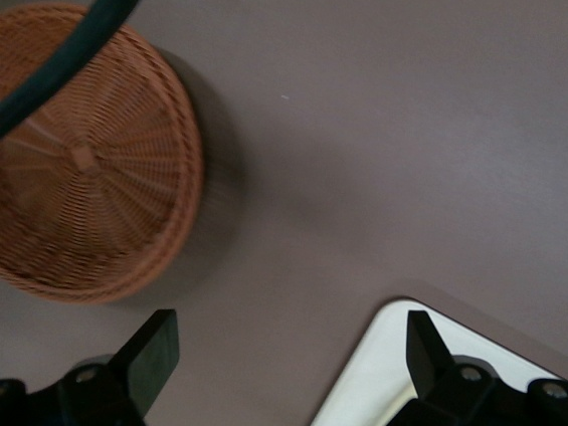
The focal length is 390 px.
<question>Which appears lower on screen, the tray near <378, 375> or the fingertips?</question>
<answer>the tray near <378, 375></answer>
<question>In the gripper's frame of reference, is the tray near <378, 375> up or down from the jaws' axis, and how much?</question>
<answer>down 18.7 centimeters</answer>
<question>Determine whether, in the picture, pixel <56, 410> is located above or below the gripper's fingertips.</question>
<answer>below</answer>
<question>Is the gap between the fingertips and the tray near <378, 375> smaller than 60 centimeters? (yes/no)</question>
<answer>yes</answer>
